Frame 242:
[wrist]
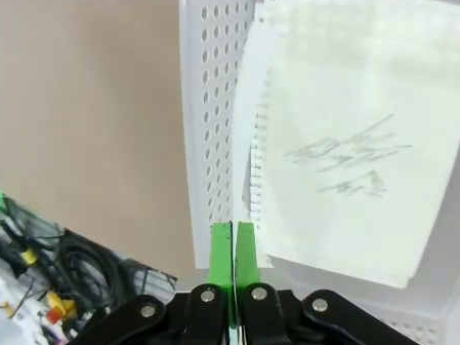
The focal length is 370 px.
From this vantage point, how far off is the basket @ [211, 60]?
0.204 metres
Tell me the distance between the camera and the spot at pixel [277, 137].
0.267 metres
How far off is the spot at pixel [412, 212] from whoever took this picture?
0.247 metres
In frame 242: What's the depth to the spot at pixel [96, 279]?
0.778 metres
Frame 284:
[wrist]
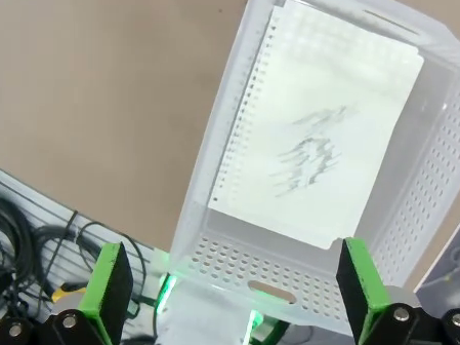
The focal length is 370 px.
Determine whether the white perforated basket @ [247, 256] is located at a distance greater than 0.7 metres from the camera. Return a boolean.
false
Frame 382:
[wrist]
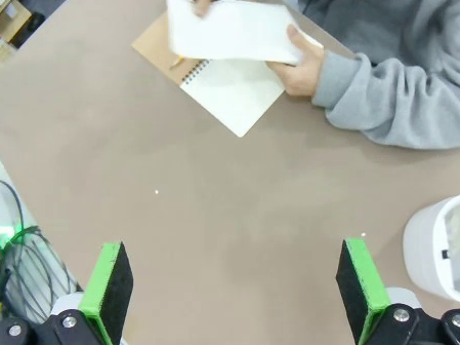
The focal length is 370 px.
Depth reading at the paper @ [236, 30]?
0.529 metres
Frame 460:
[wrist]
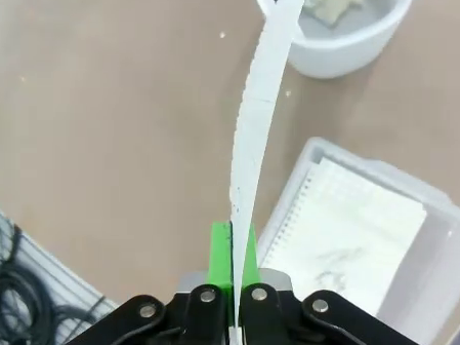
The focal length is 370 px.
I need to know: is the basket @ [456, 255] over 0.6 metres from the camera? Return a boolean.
false
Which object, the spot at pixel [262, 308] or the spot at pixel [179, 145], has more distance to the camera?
the spot at pixel [179, 145]
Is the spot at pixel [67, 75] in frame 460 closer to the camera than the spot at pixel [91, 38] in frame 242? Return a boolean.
false
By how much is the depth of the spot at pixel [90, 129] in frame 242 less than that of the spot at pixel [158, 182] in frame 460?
0.102 metres
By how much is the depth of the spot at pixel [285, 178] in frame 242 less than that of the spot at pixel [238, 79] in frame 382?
0.318 metres
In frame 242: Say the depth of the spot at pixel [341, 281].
0.307 metres
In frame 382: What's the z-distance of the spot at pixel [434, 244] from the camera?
0.375 metres
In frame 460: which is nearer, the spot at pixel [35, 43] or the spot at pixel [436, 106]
the spot at pixel [436, 106]
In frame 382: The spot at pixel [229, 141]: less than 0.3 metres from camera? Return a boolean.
false
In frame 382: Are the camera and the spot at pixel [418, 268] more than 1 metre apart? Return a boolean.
false
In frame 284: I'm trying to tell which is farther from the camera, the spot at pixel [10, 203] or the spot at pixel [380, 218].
the spot at pixel [10, 203]
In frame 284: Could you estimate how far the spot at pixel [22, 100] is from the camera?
0.407 metres
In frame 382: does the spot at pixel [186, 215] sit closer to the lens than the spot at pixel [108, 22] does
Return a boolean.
true
